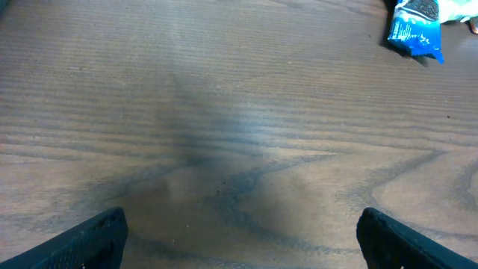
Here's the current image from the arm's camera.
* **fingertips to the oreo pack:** 29.4 cm.
